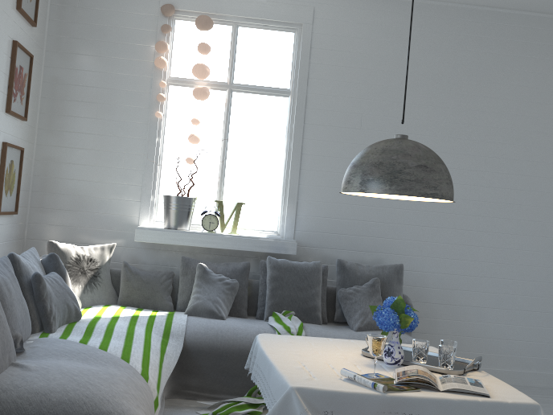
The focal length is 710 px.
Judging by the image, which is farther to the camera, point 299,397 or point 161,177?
point 161,177

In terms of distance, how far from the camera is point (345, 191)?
3.67m

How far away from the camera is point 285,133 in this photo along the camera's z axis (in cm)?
694

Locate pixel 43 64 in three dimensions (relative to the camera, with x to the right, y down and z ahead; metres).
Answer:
(-2.19, -1.34, 6.62)

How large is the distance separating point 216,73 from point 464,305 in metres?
3.31

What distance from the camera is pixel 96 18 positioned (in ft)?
21.9

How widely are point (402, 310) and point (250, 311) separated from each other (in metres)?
2.86

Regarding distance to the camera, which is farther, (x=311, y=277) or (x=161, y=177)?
(x=161, y=177)

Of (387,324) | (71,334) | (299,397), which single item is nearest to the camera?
(299,397)

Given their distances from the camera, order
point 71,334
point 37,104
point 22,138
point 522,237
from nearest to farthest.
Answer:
point 71,334
point 22,138
point 37,104
point 522,237

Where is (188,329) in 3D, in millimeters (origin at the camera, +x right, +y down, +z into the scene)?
(-686, 947, 5562)

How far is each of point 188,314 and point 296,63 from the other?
8.69 feet

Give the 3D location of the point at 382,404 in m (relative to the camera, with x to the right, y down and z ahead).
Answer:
(0.45, 0.84, 3.07)

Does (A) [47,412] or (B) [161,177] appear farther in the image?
(B) [161,177]

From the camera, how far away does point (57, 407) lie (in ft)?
10.6

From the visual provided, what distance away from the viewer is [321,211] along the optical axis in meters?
6.91

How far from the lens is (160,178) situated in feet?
22.3

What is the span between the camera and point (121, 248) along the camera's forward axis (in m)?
6.71

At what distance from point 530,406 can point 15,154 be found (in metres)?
4.50

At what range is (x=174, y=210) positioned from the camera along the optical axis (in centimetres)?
651

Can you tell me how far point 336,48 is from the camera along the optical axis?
693 cm

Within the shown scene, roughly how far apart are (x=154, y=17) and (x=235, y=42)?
0.80 metres

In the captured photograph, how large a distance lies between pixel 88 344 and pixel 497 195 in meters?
4.41
